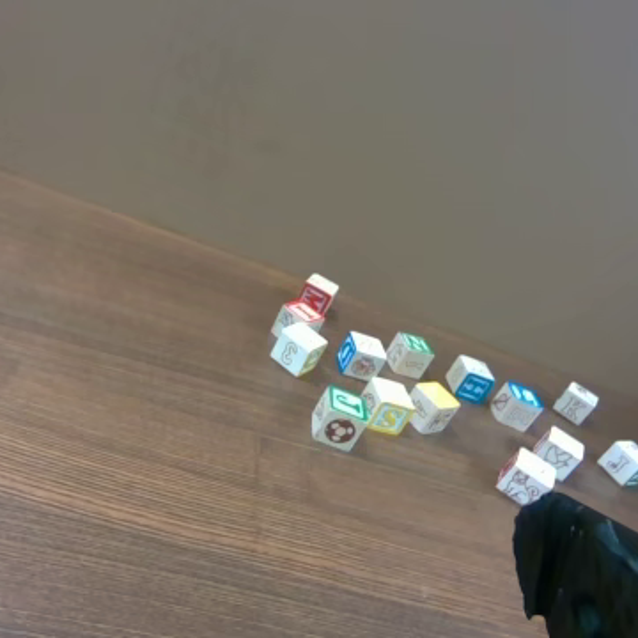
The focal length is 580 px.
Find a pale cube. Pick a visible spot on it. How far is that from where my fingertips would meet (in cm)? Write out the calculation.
Where the fingertips would meet: pixel (247, 524), depth ≈ 9.5 cm
Pale cube: pixel (559, 449), depth ≈ 48.5 cm
Ahead = object depth - fingertip depth = 48.5 - 9.5 = 39.0 cm
Right of the fingertips ≈ 26.0 cm
Down from the fingertips ≈ 7.6 cm
Total distance = sqrt(ahead^2 + right^2 + down^2) = sqrt(39.0^2 + 26.0^2 + 7.6^2) = 47.5 cm
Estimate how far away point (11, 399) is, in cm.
33.5
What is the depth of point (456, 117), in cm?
56.0
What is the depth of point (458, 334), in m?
0.69
